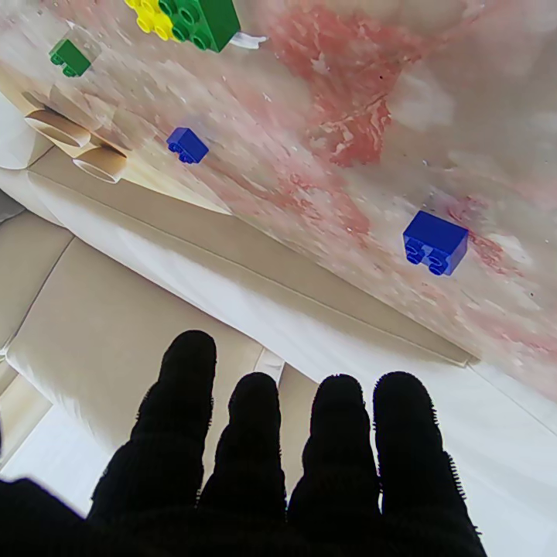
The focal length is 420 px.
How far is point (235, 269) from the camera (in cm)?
54.4
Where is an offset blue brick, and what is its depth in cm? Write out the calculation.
Position in the image: (434, 237)
Edges: (406, 230), (462, 257)
Span in the image = √((462 − 406)² + (257 − 230)²) = 62 px
Actual span ≈ 3.6 cm
Distance = focal length × actual span / span in the image = 420 × 3.6 / 62 = 24.4 cm
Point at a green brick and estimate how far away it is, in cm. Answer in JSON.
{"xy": [210, 24], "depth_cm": 20.6}
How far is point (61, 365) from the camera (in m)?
0.633
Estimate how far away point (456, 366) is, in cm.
43.8
